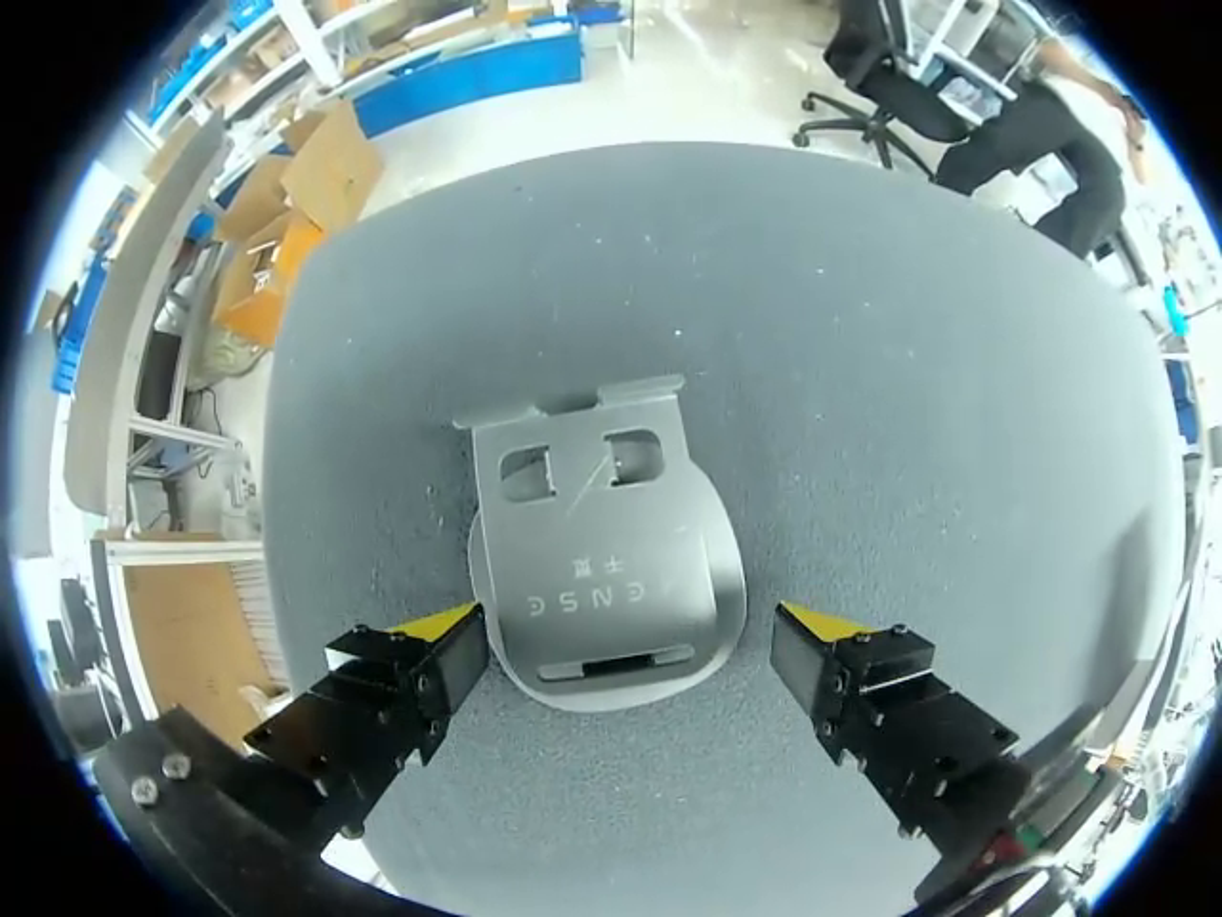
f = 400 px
Width-wise, the metal phone stand at (602, 545) comes in at 86mm.
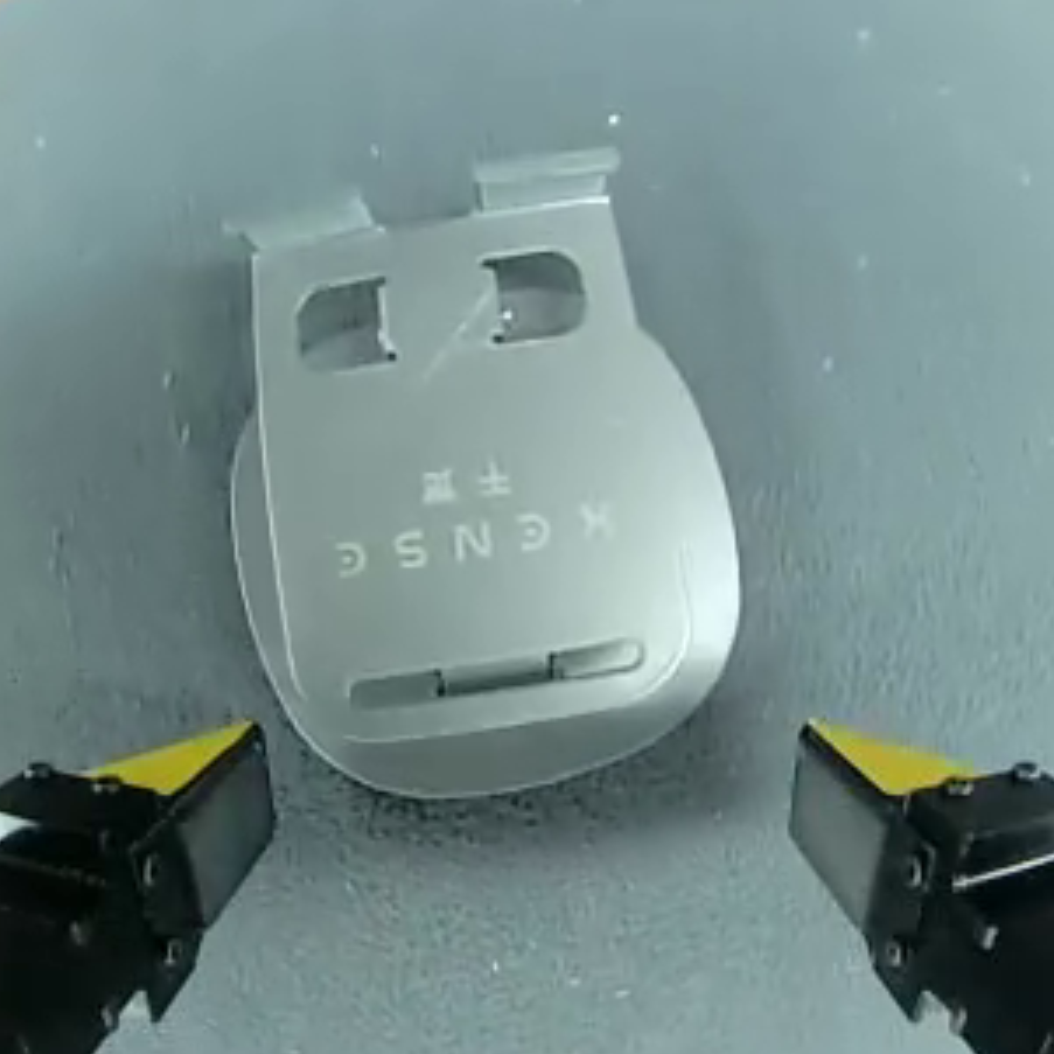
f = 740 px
Width-wise, the stand at (481, 548) comes in at 88mm.
